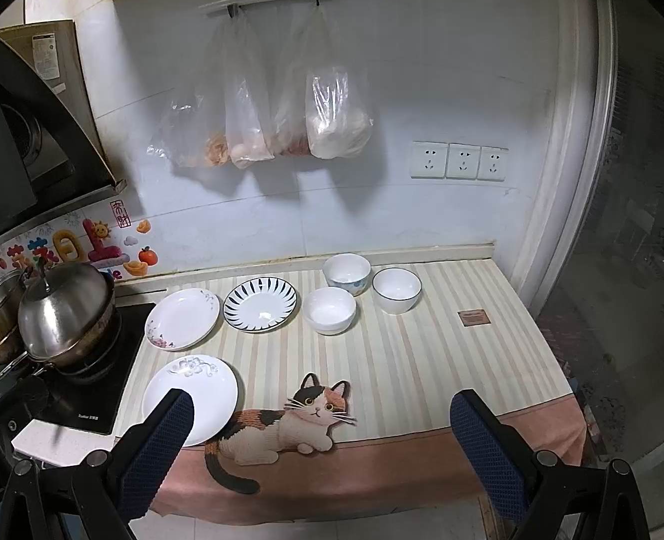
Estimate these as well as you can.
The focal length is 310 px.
Operator: Tell me how far it is between the spot at (392,529) and the spot at (346,240).
A. 0.528 m B. 1.085 m C. 2.229 m
Robot: B.
Operator: From where this photo was taken, how far away is the spot at (375,44)?
A. 0.906 m B. 1.628 m C. 0.504 m D. 2.926 m
Robot: C.
Operator: If I'm looking through this camera, how far away is the spot at (404,392)?
A. 1.003 m B. 0.547 m C. 0.299 m D. 1.838 m
Robot: B.
Operator: Judge whether the spot at (346,240) lies more than 2 m away from the camera.
A. No B. Yes
Robot: A.
